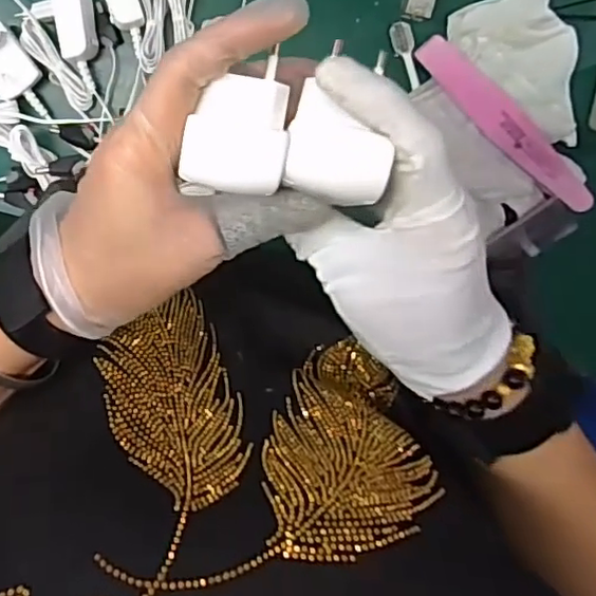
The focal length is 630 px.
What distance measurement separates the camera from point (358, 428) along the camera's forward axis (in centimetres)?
30.4

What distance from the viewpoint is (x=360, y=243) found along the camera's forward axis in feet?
0.882

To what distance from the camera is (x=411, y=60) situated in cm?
51.3

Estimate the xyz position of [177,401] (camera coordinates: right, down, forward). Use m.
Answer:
(-0.052, 0.042, 0.276)

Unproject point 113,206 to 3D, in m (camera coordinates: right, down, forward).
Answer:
(-0.070, -0.034, 0.233)

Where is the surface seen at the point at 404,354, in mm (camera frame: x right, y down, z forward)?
(41, 20, 295)

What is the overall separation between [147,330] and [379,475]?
0.110 metres

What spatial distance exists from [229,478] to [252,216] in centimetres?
9.5

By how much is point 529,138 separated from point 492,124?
29mm

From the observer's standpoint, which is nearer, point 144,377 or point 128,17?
point 144,377

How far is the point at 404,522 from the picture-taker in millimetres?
248

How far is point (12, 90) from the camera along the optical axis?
1.502ft

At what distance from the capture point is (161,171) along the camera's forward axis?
22.9 cm

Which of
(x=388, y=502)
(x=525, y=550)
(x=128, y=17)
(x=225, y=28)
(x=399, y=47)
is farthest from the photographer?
(x=399, y=47)

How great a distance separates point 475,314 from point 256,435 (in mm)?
100

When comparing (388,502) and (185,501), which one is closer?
(185,501)

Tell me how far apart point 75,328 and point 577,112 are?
1.489 ft

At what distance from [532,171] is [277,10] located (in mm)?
382

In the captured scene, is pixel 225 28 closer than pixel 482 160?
Yes

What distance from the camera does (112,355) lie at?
0.882 feet

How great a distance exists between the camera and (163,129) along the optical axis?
0.223 metres

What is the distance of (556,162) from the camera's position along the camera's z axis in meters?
0.538

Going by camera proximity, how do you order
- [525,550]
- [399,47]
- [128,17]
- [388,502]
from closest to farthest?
[388,502] → [525,550] → [128,17] → [399,47]
